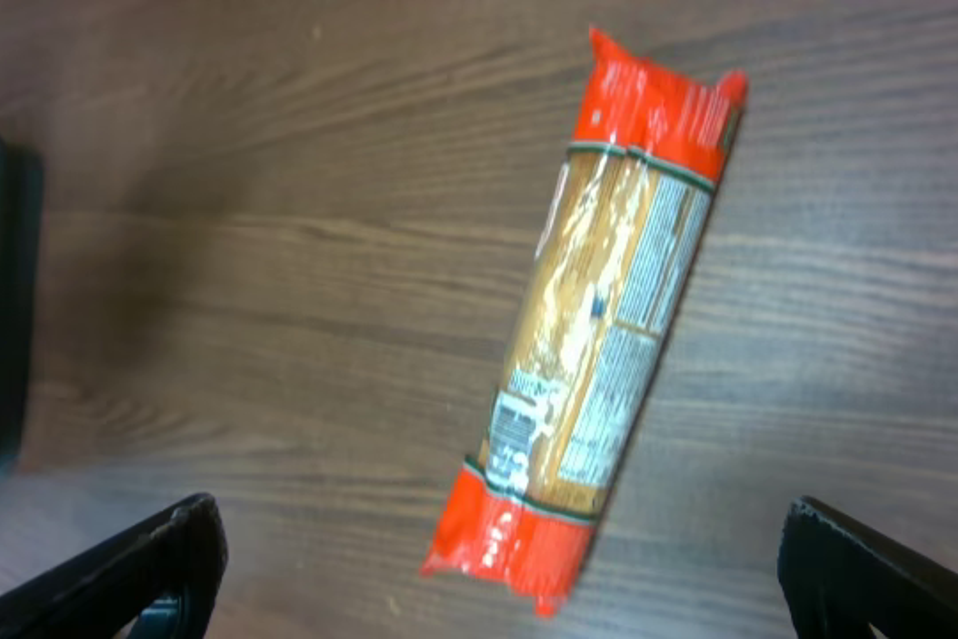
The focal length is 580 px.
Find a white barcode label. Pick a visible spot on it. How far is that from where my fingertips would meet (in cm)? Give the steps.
Where the fingertips would meet: pixel (497, 527), depth ≈ 9.5 cm
White barcode label: pixel (628, 355), depth ≈ 28.9 cm
Forward = object depth - fingertip depth = 28.9 - 9.5 = 19.4 cm
Right of the fingertips ≈ 6.6 cm
Down from the fingertips ≈ -1.5 cm
Straight-line distance = √(forward² + right² + down²) = √(19.4² + 6.6² + (-1.5)²) = 20.5 cm
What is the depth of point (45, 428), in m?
0.54
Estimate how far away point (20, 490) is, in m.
0.54
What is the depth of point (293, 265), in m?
0.43
